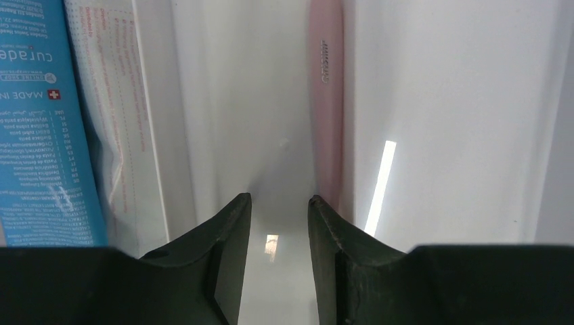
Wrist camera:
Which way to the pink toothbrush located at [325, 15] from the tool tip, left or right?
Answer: My answer: right.
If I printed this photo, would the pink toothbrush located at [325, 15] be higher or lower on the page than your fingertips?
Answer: The pink toothbrush located at [325, 15] is higher in the photo.
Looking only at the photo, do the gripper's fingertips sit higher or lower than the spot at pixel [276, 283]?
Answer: In the photo, the gripper's fingertips appear higher than the spot at pixel [276, 283].
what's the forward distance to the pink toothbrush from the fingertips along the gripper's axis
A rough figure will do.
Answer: About 5 centimeters.
